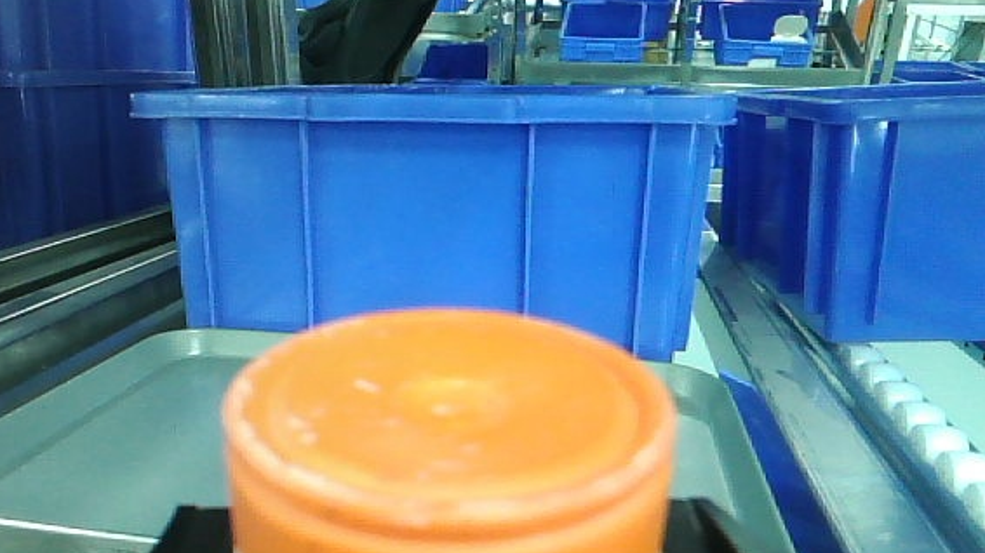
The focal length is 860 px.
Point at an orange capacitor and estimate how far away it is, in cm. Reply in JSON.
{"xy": [449, 493], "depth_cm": 7.0}
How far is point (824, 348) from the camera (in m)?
0.612
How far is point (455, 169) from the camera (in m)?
0.501
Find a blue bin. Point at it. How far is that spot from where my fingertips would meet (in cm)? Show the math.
Where the fingertips would meet: pixel (433, 537), depth ~ 12.0 cm
Blue bin: pixel (432, 213), depth ~ 51.2 cm
Forward = object depth - fingertip depth = 51.2 - 12.0 = 39.2 cm
Right of the fingertips ~ -0.1 cm
Down from the fingertips ~ -9.7 cm
Total distance = sqrt(forward**2 + right**2 + down**2) = sqrt(39.2**2 + (-0.1)**2 + (-9.7)**2) = 40.4 cm
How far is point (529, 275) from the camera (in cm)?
51.3
